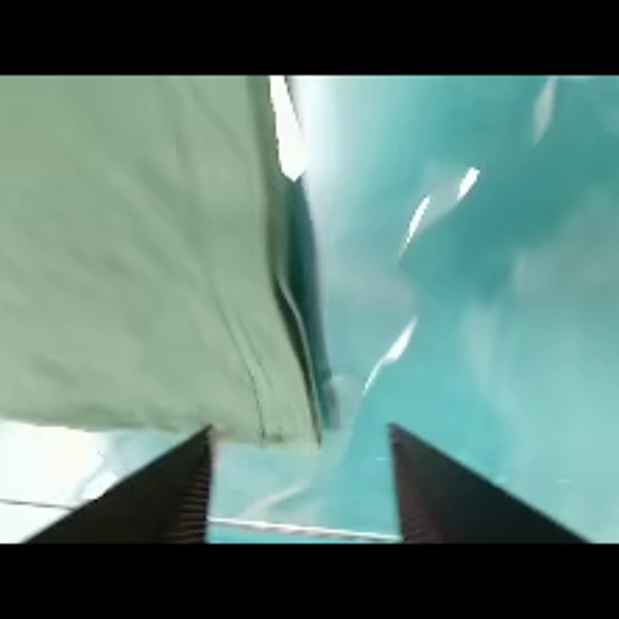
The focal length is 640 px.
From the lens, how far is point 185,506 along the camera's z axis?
0.133m

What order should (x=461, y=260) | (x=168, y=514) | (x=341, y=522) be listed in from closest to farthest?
1. (x=168, y=514)
2. (x=461, y=260)
3. (x=341, y=522)

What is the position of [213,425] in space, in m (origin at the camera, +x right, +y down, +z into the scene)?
(-0.037, 0.044, 0.242)

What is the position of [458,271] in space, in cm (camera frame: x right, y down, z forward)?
(4.1, -1.0, 17.9)

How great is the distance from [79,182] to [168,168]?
0.099ft

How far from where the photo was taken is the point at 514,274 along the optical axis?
0.176 metres

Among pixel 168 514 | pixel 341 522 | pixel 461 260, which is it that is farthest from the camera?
pixel 341 522

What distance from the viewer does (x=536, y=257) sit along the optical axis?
0.172 m

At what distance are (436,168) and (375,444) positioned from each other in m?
0.106

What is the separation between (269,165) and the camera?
0.564 ft

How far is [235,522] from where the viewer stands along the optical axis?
28.0 centimetres

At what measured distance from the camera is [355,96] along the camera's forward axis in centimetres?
15.6

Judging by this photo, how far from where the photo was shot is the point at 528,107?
15.0cm

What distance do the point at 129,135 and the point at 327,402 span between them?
107mm

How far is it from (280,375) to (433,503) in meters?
0.100

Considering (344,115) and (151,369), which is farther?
(151,369)

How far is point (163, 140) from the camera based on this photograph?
0.571 feet

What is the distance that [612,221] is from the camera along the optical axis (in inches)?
6.38

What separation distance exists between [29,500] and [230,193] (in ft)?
0.716

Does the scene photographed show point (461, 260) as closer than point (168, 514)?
No

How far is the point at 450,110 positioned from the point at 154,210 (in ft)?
0.286

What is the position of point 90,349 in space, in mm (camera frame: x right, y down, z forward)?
(-81, 15, 231)
